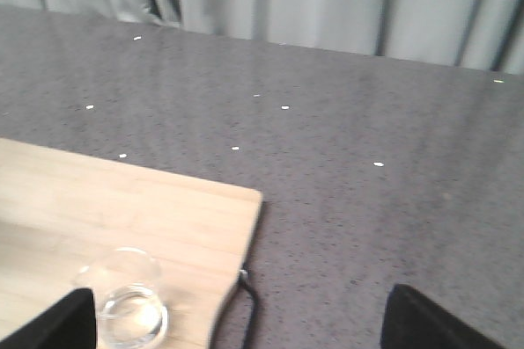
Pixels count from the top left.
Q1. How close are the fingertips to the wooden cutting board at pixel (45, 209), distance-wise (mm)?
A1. 312 millimetres

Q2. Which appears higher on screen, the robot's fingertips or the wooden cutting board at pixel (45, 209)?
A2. the wooden cutting board at pixel (45, 209)

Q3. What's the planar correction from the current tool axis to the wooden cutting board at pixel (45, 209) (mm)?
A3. 171 millimetres left, 69 millimetres down

